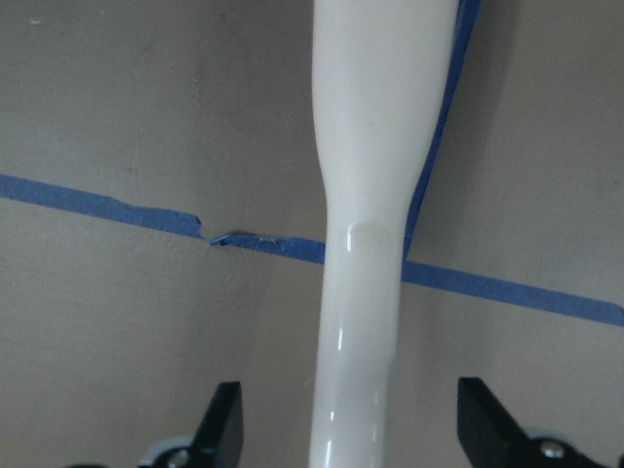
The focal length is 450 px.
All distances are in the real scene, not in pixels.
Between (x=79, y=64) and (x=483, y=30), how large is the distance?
0.15 meters

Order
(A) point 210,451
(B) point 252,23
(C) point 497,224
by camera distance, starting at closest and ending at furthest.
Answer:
1. (A) point 210,451
2. (B) point 252,23
3. (C) point 497,224

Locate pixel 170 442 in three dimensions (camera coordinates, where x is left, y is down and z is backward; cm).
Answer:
(7.1, 10.2, -22.3)

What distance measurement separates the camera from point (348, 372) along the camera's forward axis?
12.1cm

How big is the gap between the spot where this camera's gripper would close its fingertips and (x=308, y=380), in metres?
0.05

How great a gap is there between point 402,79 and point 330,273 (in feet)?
0.18

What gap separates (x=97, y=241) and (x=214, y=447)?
117mm

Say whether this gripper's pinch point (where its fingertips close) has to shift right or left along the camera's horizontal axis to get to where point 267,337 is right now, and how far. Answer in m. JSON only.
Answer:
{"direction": "left", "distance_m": 0.033}

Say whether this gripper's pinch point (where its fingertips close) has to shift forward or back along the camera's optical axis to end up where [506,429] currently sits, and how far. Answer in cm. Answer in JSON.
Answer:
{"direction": "back", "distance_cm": 4.4}

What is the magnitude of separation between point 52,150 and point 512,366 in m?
0.22

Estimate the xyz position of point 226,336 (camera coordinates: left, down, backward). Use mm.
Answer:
(39, 46, -206)

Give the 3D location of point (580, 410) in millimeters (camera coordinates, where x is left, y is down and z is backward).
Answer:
(-127, 83, -214)

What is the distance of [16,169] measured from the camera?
185 mm

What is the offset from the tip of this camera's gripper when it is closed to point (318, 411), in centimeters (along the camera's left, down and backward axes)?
(1.1, -0.8, 3.3)

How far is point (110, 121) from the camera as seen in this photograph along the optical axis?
179 mm

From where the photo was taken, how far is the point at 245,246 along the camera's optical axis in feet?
0.63

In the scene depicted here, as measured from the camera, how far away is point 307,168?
0.18 m

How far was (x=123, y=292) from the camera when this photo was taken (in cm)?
20.1

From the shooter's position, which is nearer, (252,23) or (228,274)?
(252,23)

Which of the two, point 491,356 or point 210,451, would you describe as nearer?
point 210,451

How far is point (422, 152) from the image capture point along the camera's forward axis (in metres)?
0.12

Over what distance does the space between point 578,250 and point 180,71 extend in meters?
0.18

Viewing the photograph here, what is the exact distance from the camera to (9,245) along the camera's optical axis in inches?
7.68

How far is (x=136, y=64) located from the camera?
172 mm

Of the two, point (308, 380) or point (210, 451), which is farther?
point (308, 380)

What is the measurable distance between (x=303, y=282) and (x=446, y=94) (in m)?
0.10

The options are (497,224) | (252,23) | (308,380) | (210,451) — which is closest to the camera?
(210,451)
